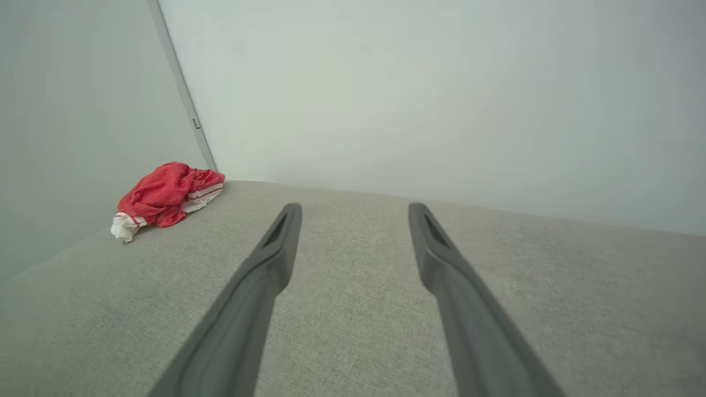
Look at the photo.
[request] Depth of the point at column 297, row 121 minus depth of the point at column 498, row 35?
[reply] About 27.8 cm.
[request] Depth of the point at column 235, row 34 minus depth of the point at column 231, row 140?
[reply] About -19.0 cm.
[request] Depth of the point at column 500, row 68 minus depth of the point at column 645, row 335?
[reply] About 28.0 cm.
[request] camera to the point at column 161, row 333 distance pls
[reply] About 25.1 cm.
